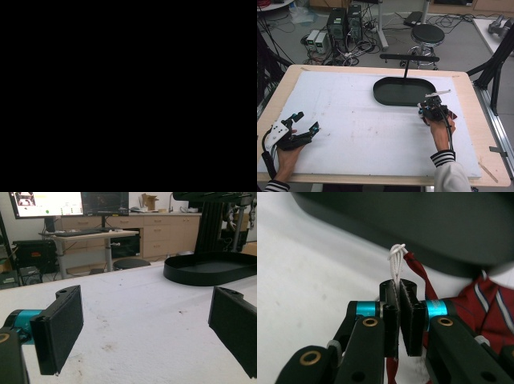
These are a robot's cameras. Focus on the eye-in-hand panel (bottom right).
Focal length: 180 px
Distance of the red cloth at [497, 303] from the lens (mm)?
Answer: roughly 155 millimetres
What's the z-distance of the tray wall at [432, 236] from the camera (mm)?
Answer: roughly 187 millimetres
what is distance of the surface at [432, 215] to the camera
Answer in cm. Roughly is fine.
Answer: roughly 20 centimetres
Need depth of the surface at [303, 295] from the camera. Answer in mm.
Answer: roughly 162 millimetres
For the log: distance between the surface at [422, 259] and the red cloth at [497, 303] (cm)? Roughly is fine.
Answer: roughly 8 centimetres
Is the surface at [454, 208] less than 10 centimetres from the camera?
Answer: no
